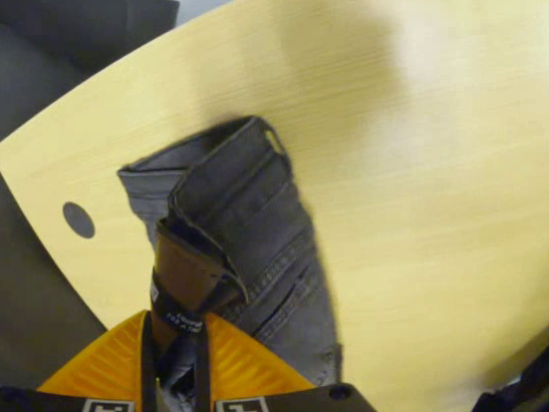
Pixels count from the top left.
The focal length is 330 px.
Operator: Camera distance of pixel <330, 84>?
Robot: 20.7 centimetres
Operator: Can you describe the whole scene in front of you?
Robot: A pair of dark grey jeans lies bunched and folded on a pale wood-look table with a curved edge. My orange and black gripper fingers are at the bottom of the view, by the jeans, and a dark round spot is on the table to the left. Dark grey areas are visible beyond the table's edge.
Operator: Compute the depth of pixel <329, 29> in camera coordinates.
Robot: 18.3 centimetres
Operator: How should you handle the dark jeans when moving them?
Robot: Grip a thick part such as the waistband firmly and lift slowly so the folded fabric doesn't slip or drag.
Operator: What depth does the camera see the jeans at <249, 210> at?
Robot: 20.7 centimetres
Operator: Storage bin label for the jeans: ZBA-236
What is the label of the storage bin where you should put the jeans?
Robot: The jeans should go in the storage bin labelled ZBA-236.
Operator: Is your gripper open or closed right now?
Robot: Partly closed, with fabric between the fingers
